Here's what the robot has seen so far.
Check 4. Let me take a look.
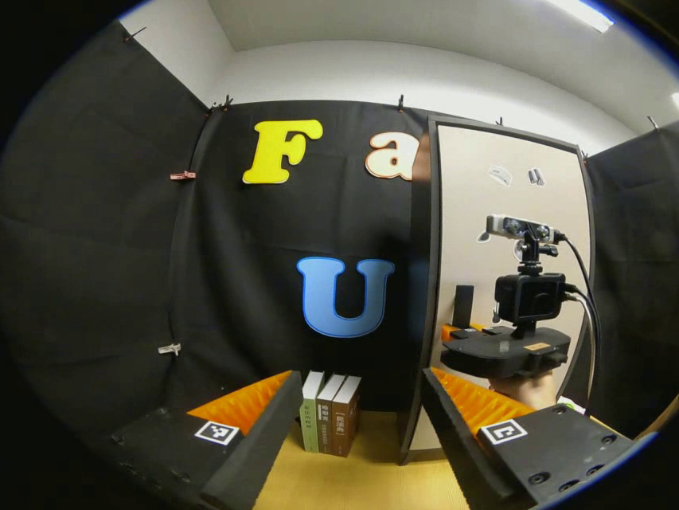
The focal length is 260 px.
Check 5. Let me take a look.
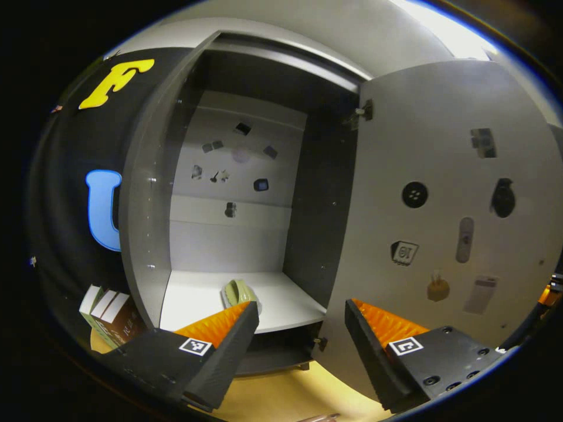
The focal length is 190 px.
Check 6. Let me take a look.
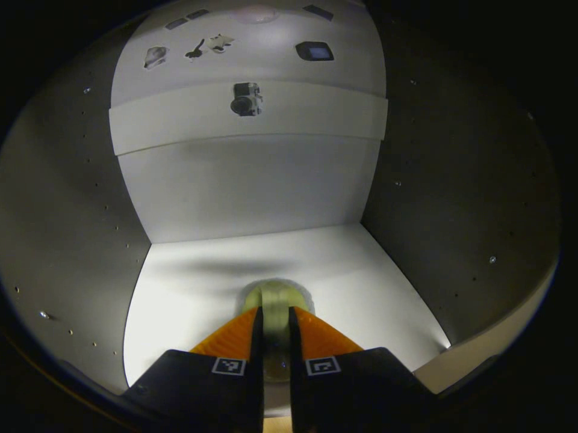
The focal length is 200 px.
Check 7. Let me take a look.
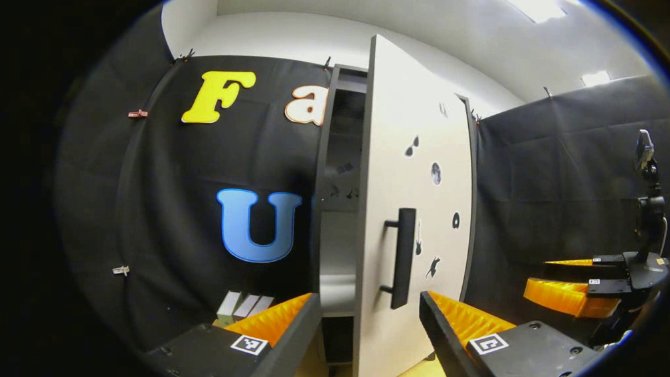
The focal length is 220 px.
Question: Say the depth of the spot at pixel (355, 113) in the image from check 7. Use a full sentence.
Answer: From the look of it, the spot at pixel (355, 113) in the image from check 7 is 69.0cm from the camera.

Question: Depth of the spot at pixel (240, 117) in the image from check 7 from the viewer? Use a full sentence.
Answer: Relative to the camera, the spot at pixel (240, 117) in the image from check 7 sits at a depth of 79.6cm.

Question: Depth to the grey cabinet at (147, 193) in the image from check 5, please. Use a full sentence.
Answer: Looking through the camera, the grey cabinet at (147, 193) in the image from check 5 is about 23.8cm away.

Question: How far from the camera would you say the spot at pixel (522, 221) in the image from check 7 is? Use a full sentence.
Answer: Seen from the camera, the spot at pixel (522, 221) in the image from check 7 lies at a depth of 88.8cm.

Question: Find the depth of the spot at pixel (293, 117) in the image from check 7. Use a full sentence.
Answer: Along the camera's viewing axis, the spot at pixel (293, 117) in the image from check 7 is 86.3cm out.

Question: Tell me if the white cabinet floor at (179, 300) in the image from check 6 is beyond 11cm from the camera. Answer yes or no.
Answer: Yes

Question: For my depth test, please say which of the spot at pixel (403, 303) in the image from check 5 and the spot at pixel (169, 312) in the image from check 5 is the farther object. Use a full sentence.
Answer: Comparing how far the spot at pixel (403, 303) in the image from check 5 and the spot at pixel (169, 312) in the image from check 5 are from the camera, the farther is the spot at pixel (169, 312) in the image from check 5.

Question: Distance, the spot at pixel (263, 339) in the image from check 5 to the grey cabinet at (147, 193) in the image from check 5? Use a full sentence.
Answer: The direct distance between the spot at pixel (263, 339) in the image from check 5 and the grey cabinet at (147, 193) in the image from check 5 works out to 49.7cm.

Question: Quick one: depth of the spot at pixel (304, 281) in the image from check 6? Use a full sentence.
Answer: The camera sees the spot at pixel (304, 281) in the image from check 6 at a depth of 21.1cm.

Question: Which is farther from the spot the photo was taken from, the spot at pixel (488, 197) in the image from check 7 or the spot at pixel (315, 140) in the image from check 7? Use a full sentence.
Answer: Seen from the camera, of the spot at pixel (488, 197) in the image from check 7 and the spot at pixel (315, 140) in the image from check 7 the further one is the spot at pixel (488, 197) in the image from check 7.

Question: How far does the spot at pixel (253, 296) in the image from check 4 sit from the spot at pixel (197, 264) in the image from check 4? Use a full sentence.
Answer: The distance of the spot at pixel (197, 264) in the image from check 4 from the spot at pixel (253, 296) in the image from check 4 is about 25.4cm.

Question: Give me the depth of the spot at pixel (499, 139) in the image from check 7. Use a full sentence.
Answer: Measured from the camera, the spot at pixel (499, 139) in the image from check 7 is 115.0cm away.

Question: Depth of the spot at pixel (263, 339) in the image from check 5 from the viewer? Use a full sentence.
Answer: The depth of the spot at pixel (263, 339) in the image from check 5 is 41.1cm.

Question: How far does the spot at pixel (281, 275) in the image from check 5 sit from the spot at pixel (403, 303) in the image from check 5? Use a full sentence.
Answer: The real-world distance between the spot at pixel (403, 303) in the image from check 5 and the spot at pixel (281, 275) in the image from check 5 is approximately 40.9cm.

